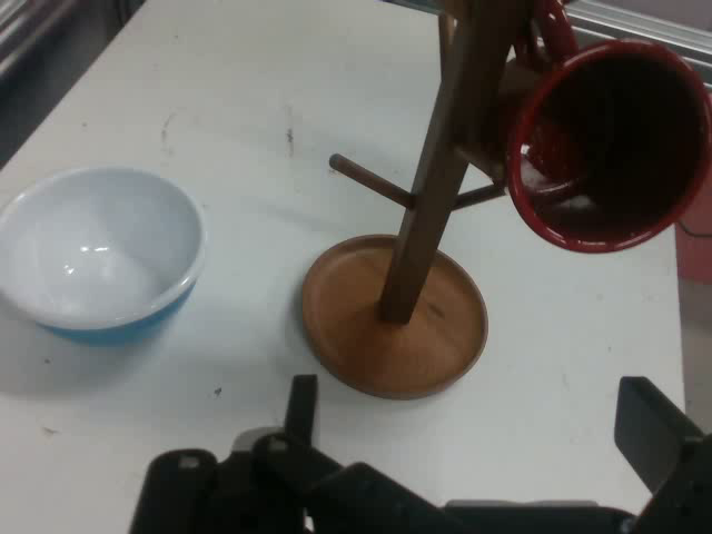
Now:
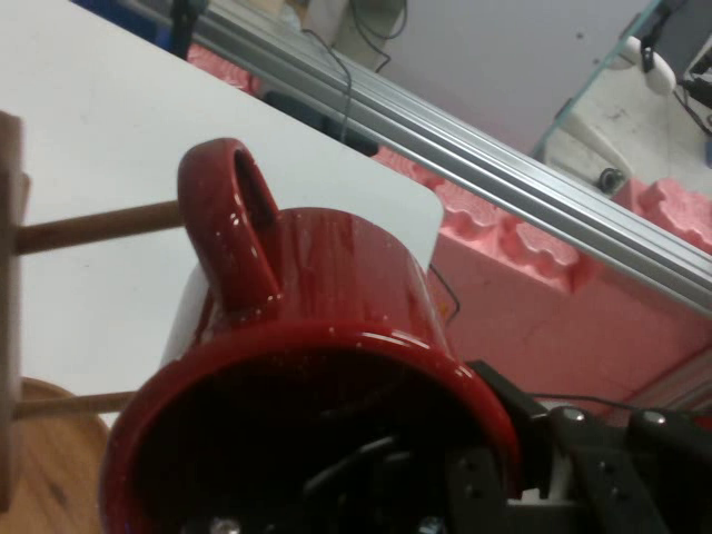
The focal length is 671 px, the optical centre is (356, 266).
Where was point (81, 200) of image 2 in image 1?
[372, 119]
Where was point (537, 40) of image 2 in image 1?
out of view
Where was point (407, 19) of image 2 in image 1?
out of view
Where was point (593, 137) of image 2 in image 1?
out of view
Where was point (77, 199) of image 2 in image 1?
[368, 119]
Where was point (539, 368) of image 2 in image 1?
out of view
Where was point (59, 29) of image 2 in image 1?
out of view
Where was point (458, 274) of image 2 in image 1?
hidden
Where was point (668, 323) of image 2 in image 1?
out of view
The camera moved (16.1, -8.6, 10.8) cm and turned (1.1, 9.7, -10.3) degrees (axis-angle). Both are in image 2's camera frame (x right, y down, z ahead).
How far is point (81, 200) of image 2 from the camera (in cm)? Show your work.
Match in image 1: (372, 119)
Lens distortion: small
Without the rotation = (372, 119) rotated by (-1.1, -9.7, 10.3) degrees = (284, 126)
Parallax in x = 284 - 81 = 203 px
Pixels from centre = 284 - 356 = -72 px
Depth = (focal length * move right - pixels from centre * move ahead) / parallax = (671 * 16.1 - (-72) * 10.8) / 203 = (10803.1 - (-777.6)) / 203 = 11580.7 / 203 = 57.0 cm
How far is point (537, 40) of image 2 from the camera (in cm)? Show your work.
Match in image 1: out of view, so can't triangulate
Estimated depth ~ 99.1 cm
